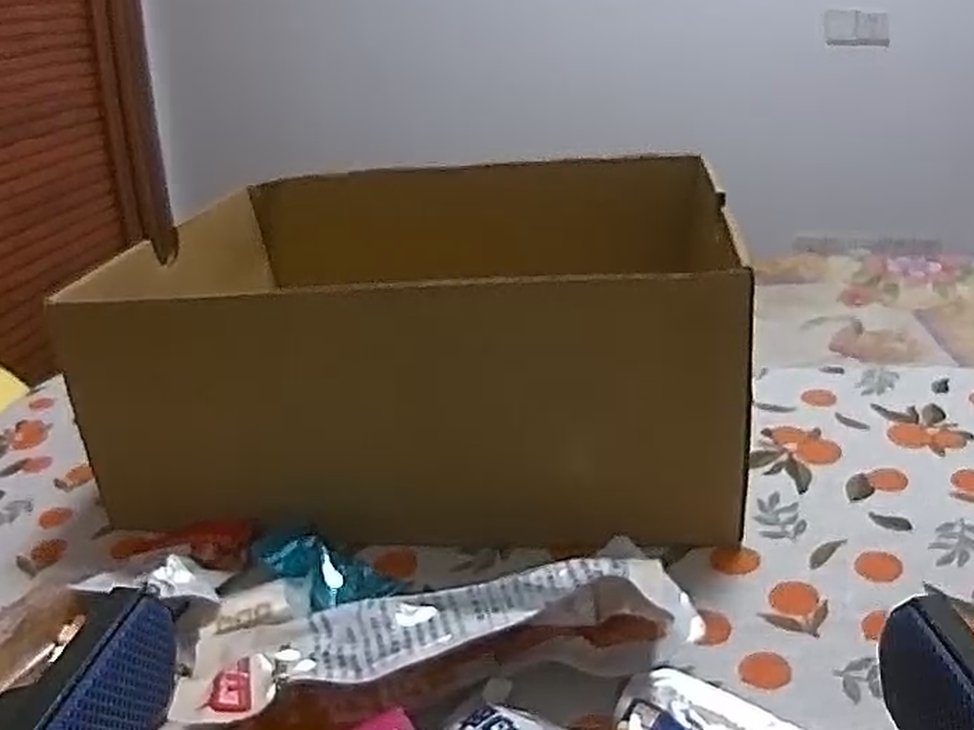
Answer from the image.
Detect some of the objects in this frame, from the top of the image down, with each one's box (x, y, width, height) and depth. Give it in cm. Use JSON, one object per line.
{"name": "cardboard box", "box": [49, 156, 703, 389], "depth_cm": 32.1}
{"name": "white snack packet", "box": [171, 541, 531, 185], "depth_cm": 26.6}

